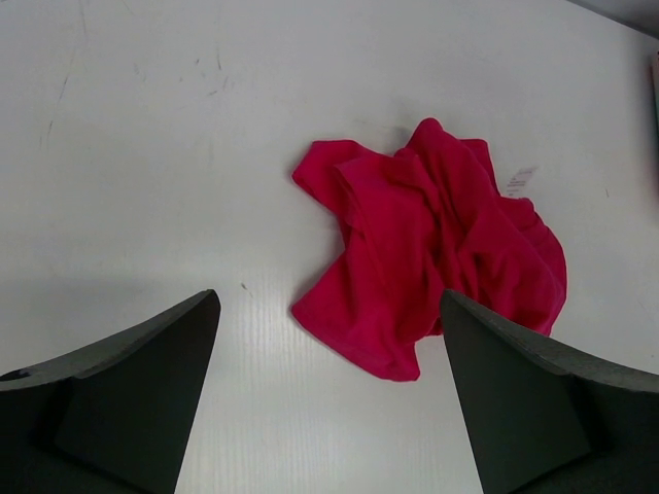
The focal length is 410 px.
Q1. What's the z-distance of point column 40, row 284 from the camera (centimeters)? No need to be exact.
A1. Maybe 29 centimeters.

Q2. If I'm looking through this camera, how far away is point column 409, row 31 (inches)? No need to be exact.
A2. Around 18 inches.

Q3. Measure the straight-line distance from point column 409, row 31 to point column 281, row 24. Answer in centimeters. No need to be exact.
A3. ~16 centimeters

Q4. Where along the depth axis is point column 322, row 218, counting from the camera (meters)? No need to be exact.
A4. I'd estimate 0.39 meters.

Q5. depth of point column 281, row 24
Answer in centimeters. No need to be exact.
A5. Roughly 40 centimeters.

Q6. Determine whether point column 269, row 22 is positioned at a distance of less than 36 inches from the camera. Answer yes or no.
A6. Yes.

